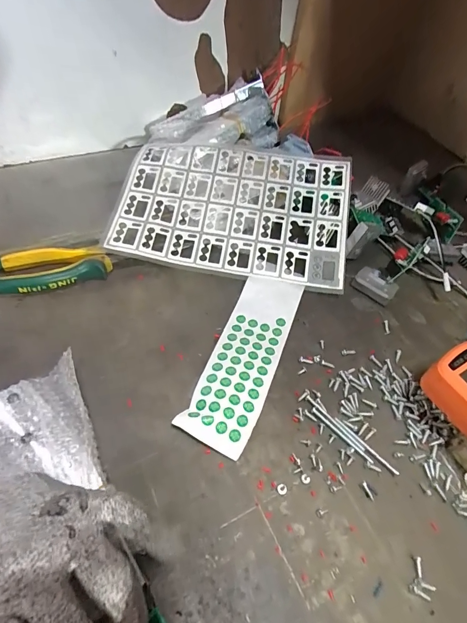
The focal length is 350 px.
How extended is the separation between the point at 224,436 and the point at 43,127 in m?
0.47

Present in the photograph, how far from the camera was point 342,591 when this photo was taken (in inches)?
9.17

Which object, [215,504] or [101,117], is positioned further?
[101,117]

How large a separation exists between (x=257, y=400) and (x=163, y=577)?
13.7 cm

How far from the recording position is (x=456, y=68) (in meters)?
0.54

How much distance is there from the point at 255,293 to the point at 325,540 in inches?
8.93

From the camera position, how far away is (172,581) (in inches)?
8.97

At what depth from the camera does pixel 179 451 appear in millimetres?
277

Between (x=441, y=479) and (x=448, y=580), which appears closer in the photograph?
(x=448, y=580)

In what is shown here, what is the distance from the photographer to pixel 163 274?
0.38 meters

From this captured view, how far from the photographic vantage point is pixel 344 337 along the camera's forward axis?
13.91 inches

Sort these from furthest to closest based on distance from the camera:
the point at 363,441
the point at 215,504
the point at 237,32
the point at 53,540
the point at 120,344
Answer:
the point at 237,32, the point at 120,344, the point at 363,441, the point at 215,504, the point at 53,540

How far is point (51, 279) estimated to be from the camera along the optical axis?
344 millimetres

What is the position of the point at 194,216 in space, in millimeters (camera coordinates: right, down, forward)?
(-46, -112, 409)

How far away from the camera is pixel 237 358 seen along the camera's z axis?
1.054 feet

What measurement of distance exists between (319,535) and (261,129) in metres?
0.46

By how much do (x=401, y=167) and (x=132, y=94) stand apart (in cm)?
48.6

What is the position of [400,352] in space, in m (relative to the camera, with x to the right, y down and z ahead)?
(0.168, 0.041, 0.349)

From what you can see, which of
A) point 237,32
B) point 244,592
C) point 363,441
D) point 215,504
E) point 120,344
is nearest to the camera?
point 244,592

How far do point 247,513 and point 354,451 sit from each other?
100 mm

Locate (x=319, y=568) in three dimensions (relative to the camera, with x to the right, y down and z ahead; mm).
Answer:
(59, 176, 239)

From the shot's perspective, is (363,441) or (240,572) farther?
(363,441)

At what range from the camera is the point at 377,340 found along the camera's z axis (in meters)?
0.36
